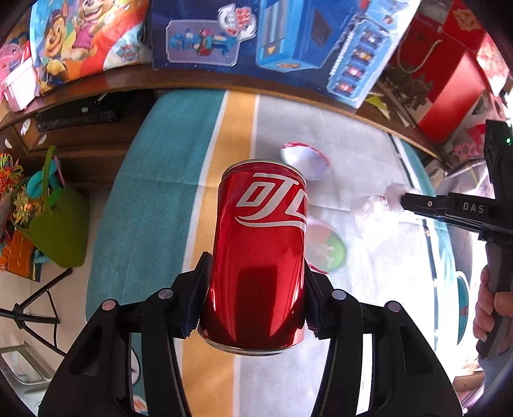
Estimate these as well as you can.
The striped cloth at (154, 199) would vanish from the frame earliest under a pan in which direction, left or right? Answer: right
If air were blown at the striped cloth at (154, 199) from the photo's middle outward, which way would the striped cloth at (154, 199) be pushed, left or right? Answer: left
